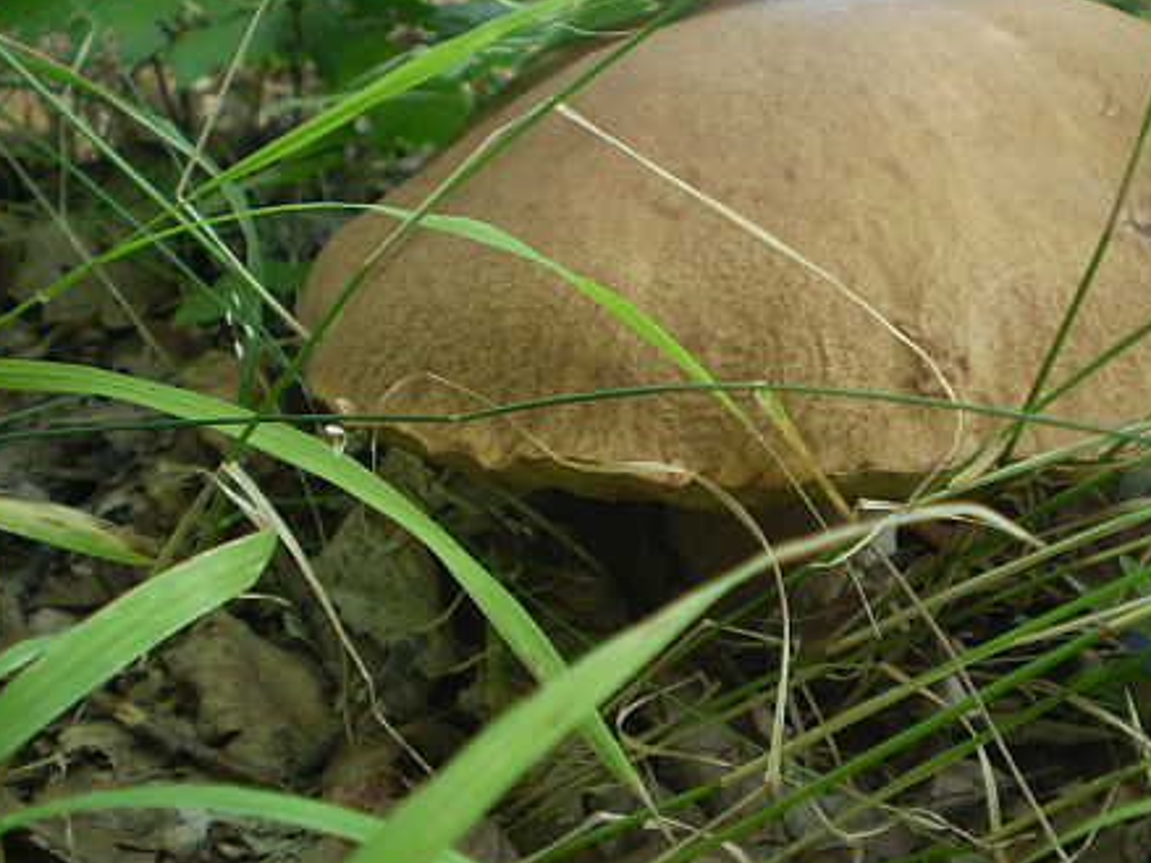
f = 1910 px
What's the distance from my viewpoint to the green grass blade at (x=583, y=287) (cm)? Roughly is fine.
30 cm.
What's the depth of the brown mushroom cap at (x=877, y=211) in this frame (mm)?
324 mm.
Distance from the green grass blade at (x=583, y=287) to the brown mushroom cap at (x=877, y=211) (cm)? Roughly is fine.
6 cm.
